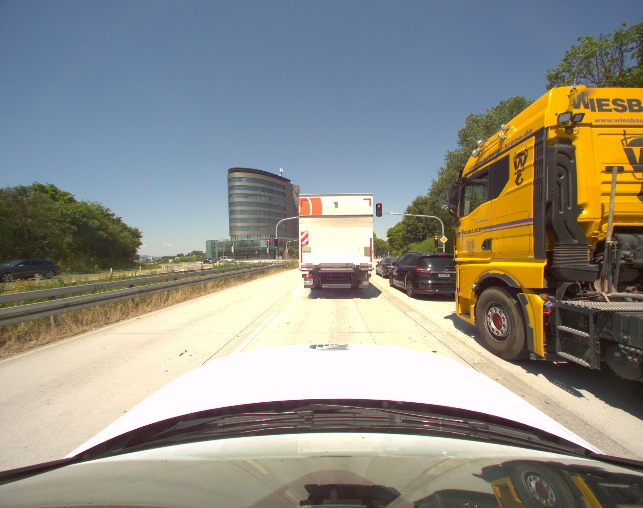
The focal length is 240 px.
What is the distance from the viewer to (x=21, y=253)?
21094 mm

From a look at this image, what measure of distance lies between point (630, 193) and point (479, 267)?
1865 millimetres

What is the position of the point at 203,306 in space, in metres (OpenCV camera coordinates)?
(-3.81, 1.66, 7.49)

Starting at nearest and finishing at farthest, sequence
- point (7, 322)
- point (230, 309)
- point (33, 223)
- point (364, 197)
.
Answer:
point (7, 322) < point (230, 309) < point (364, 197) < point (33, 223)

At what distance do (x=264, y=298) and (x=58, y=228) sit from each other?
92.7 feet

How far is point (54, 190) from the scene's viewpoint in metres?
27.4

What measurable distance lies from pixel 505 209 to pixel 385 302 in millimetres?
4707

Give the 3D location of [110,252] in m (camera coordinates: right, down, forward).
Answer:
(-34.64, 0.02, 38.60)

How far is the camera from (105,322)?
221 inches

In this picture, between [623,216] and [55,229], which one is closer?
[623,216]

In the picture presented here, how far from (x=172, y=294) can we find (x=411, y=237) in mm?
47026

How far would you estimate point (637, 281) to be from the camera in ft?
10.2

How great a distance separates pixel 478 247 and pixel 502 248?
57 cm

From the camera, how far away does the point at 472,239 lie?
169 inches

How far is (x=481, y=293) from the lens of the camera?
13.1 feet

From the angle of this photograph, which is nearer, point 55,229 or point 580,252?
point 580,252

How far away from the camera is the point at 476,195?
173 inches

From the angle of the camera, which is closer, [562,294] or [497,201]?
[562,294]

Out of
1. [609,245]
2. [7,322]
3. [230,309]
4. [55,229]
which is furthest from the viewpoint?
[55,229]

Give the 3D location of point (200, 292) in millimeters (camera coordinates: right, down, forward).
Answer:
(-5195, 1644, 9968)

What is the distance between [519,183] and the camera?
10.6 feet

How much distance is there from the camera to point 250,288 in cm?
1149

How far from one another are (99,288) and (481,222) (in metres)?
8.75
